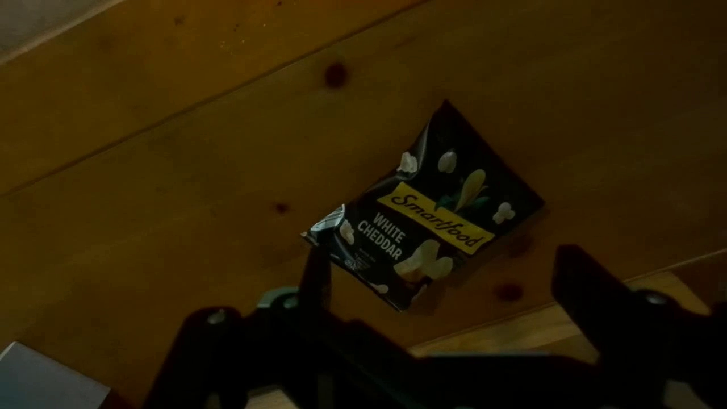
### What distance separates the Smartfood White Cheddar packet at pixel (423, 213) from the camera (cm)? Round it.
33 cm

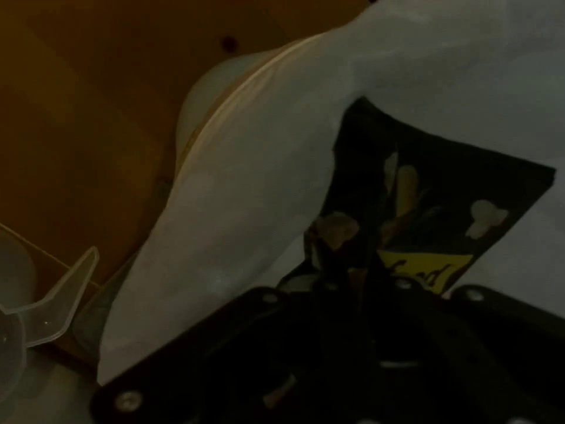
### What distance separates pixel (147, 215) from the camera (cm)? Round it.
42 cm

